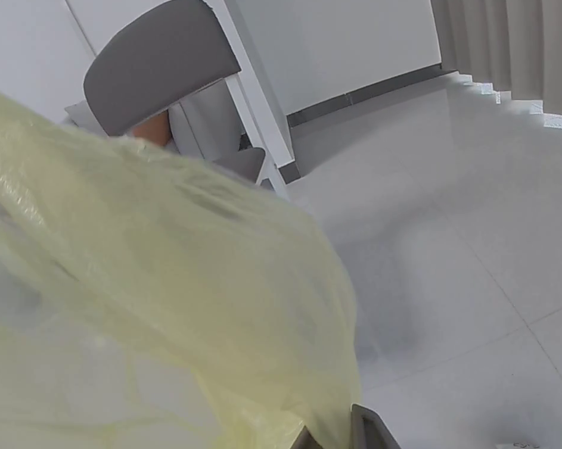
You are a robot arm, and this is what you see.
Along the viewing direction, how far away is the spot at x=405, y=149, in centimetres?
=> approximately 129.5 cm
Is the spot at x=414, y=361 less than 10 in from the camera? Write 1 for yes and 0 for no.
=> 0
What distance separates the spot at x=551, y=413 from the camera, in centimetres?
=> approximately 37.3 cm
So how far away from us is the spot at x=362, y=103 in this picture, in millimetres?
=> approximately 1968 mm
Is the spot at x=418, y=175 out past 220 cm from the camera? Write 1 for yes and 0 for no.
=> 0
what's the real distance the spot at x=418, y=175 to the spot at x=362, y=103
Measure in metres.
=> approximately 1.053 m
